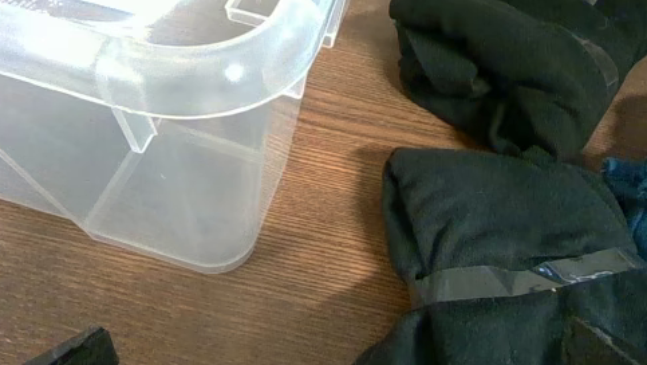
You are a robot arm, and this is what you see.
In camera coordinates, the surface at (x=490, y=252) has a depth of 18 cm.
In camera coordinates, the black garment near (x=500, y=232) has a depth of 19 cm.
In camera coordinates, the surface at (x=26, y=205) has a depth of 20 cm.
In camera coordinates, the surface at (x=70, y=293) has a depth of 18 cm.
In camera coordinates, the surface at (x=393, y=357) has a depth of 15 cm.
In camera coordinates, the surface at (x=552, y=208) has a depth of 19 cm.
